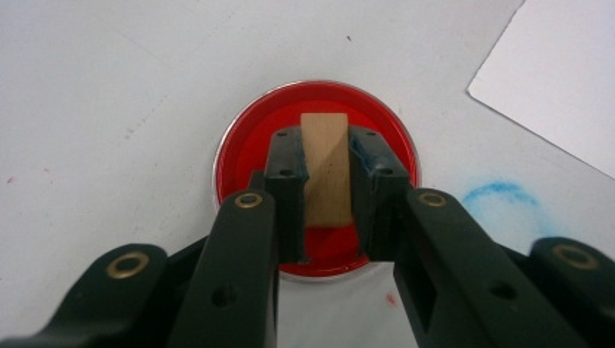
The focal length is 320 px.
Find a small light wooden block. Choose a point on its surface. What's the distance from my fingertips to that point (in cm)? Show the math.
Where the fingertips would meet: at (321, 160), depth ≈ 10.8 cm
Small light wooden block: at (324, 126), depth ≈ 10.3 cm
Forward = object depth - fingertip depth = 10.3 - 10.8 = -0.5 cm
Right of the fingertips ≈ 0.1 cm
Down from the fingertips ≈ -1.1 cm
Total distance = √(forward² + right² + down²) = √((-0.5)² + 0.1² + (-1.1)²) = 1.2 cm
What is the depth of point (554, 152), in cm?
13.4
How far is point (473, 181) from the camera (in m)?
0.132
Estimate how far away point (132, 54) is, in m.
0.149
